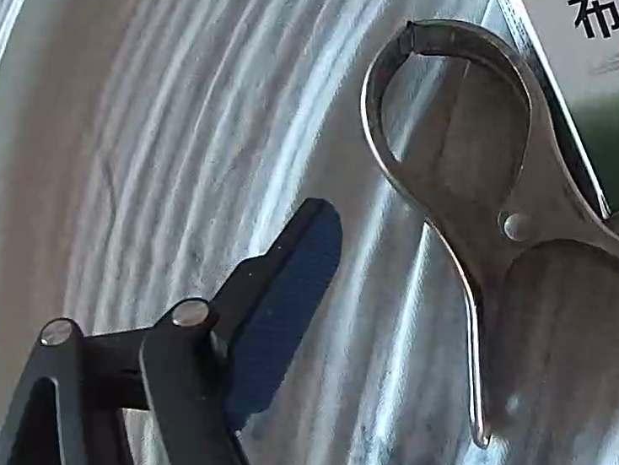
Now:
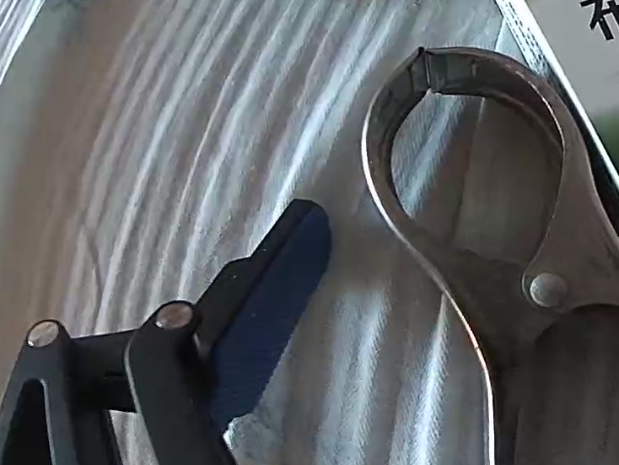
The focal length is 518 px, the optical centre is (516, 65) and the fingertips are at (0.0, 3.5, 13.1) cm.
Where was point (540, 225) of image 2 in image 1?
[510, 172]
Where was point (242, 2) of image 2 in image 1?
out of view
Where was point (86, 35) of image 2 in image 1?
out of view
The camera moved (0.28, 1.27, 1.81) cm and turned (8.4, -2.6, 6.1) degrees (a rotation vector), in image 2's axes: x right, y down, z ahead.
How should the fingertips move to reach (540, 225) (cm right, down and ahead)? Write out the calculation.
Match in image 1: (510, 172)
Lens distortion: too large to triangulate
Depth by eye ~ 11.3 cm
Right of the camera = (x - centre x) * depth / focal length = (540 - 516) * 11.3 / 518 = 0.5 cm
Down from the camera = (y - centre y) * depth / focal length = (225 - 65) * 11.3 / 518 = 3.5 cm
From the fingertips = (right, down, depth) - fingertips = (0.5, 3.5, 11.3) - (0.0, 3.5, 13.1) = (0.5, 0.0, -1.8) cm
Is that point where the fingertips would close? yes
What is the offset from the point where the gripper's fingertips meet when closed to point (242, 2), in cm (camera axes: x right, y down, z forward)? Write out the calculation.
Match in image 1: out of view, so can't triangulate
Depth by eye ~ 14.4 cm
Right of the camera ~ -8.5 cm
Down from the camera ~ -2.0 cm
From the fingertips = (right, down, depth) - fingertips = (-8.5, -2.0, 14.4) - (0.0, 3.5, 13.1) = (-8.5, -5.5, 1.3) cm
Is that point where the fingertips would close? no
